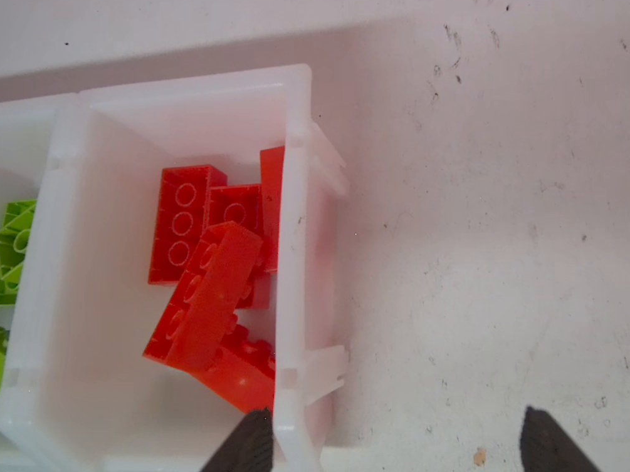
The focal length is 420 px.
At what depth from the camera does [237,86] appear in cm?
19.8

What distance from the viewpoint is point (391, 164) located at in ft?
0.814

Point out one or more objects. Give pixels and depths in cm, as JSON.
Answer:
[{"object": "red bin", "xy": [294, 243], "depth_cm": 17.5}]

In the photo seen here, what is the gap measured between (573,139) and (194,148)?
0.214 metres

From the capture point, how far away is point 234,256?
0.211 meters

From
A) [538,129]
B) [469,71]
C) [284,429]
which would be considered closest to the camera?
[284,429]

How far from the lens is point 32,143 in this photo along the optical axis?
0.265 metres

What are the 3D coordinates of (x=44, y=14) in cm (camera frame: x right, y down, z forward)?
(-21.6, -17.2, 37.6)

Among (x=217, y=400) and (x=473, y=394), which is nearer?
(x=473, y=394)

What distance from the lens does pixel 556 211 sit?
0.210 m

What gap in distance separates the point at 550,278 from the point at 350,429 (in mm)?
128

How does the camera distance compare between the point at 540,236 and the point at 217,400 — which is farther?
the point at 217,400

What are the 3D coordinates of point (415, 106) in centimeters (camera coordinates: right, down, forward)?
(6.2, -7.6, 24.9)

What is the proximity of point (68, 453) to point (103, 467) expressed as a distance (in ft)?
0.056

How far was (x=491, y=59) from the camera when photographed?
0.237 metres

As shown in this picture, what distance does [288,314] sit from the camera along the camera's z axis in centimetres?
17.1

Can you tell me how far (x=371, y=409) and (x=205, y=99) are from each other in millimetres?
168

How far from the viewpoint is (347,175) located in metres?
0.257
